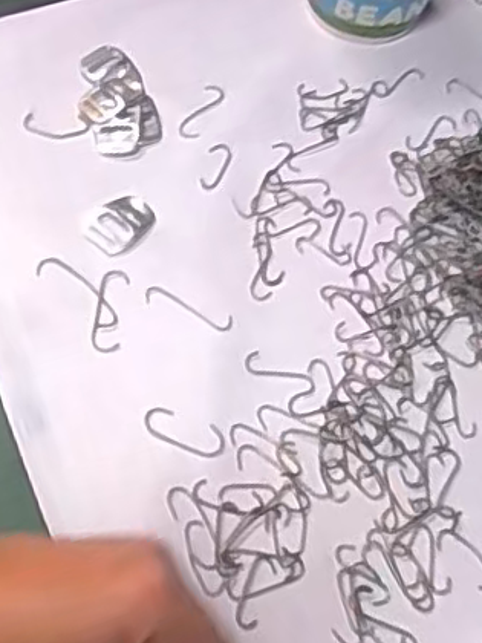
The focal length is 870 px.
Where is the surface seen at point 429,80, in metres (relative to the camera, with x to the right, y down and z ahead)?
(0.121, -0.155, 0.552)

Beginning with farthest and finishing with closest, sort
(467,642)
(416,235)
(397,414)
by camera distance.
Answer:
(416,235) > (397,414) > (467,642)

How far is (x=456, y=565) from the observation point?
42.7 cm

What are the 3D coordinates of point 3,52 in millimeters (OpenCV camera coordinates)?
(-149, -169, 534)

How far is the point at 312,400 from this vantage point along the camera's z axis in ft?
1.496

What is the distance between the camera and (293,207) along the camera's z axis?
19.85 inches

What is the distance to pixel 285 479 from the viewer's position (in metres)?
0.437

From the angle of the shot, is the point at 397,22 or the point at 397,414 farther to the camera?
the point at 397,22

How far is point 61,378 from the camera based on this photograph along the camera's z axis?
44.3 cm

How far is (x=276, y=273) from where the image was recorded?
48.5 cm

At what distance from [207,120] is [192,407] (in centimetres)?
18.4

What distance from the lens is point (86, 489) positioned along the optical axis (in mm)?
422

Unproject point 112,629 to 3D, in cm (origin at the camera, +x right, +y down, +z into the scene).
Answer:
(-4.3, 10.3, 29.9)

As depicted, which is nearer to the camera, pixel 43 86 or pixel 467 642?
pixel 467 642

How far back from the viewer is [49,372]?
17.47 inches

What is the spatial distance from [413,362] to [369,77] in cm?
19.5

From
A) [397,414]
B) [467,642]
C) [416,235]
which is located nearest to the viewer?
[467,642]

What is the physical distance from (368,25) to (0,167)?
0.817ft

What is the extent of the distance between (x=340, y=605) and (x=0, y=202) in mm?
282

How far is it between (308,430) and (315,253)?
10.5 cm

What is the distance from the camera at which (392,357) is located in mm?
469

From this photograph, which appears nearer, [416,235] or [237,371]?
[237,371]

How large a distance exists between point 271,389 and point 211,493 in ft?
0.205
